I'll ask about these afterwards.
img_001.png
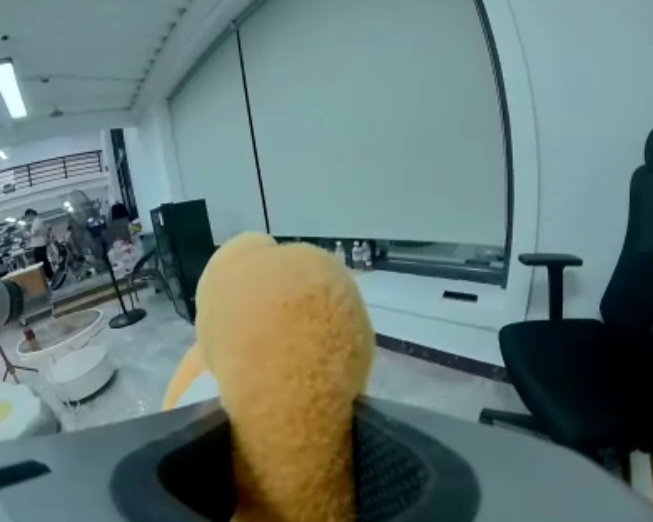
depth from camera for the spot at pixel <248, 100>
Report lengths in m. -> 1.80 meters
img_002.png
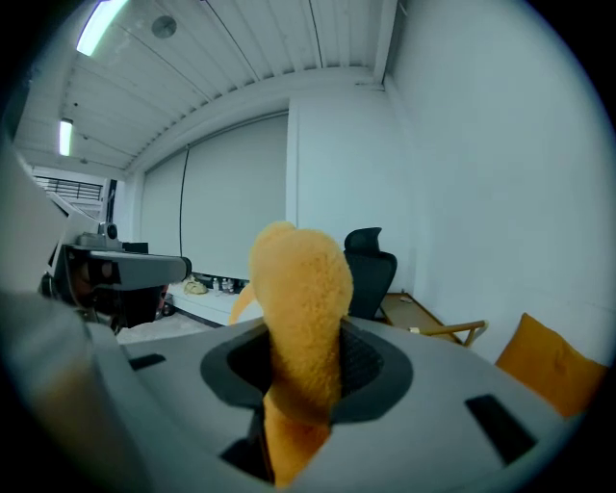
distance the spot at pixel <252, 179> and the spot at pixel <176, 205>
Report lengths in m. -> 1.41 meters
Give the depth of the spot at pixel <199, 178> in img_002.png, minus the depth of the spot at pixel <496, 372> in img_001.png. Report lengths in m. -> 0.57 meters
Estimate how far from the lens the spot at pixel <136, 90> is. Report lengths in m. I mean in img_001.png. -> 2.59 meters
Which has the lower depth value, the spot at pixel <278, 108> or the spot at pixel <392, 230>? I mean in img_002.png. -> the spot at pixel <392, 230>
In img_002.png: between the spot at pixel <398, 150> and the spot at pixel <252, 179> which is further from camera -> the spot at pixel <252, 179>
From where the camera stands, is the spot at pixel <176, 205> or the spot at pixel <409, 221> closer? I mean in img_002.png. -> the spot at pixel <409, 221>
